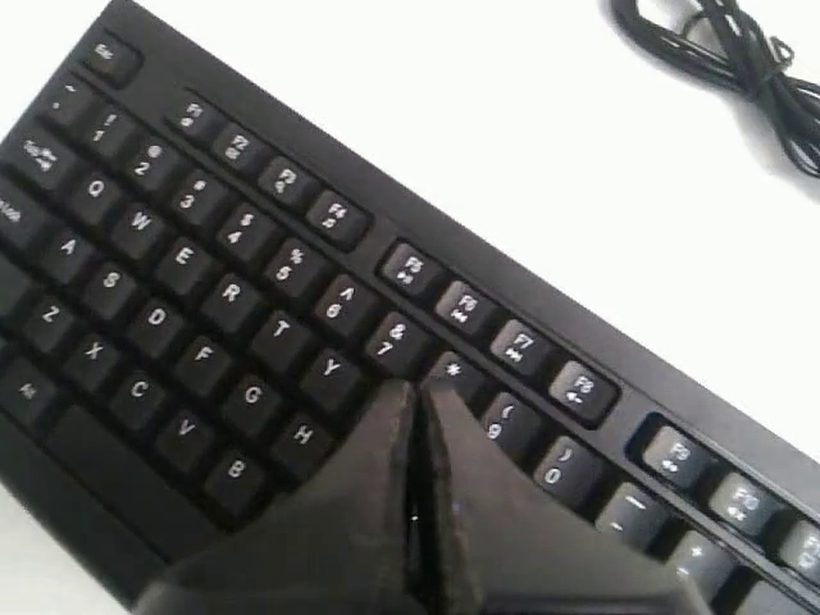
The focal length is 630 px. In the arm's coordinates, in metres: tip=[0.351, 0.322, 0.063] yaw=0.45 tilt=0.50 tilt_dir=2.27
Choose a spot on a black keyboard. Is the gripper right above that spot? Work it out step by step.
Black keyboard: at (218, 278)
Going straight down, the gripper lands at: (436, 430)
Error right in the picture ≈ -0.066 m
Error up in the picture ≈ 0.042 m
Picture right, in the arm's axes = (cos(yaw), sin(yaw)) = (cos(0.45), sin(0.45)) = (0.900, 0.435)
Picture up, in the arm's axes = (-sin(yaw), cos(yaw)) = (-0.435, 0.900)
Move = error right · picture right + error up · picture up = -0.066 · (0.900, 0.435) + 0.042 · (-0.435, 0.900) = (-0.078, 0.009) m
Target = tip + move = (0.351, 0.322) + (-0.078, 0.009) = (0.273, 0.331) m
Length of the move = √((-0.078)² + 0.009²) = 0.079 m
Lined up (within 0.02 m)? 0.079 ≥ 0.02, so no
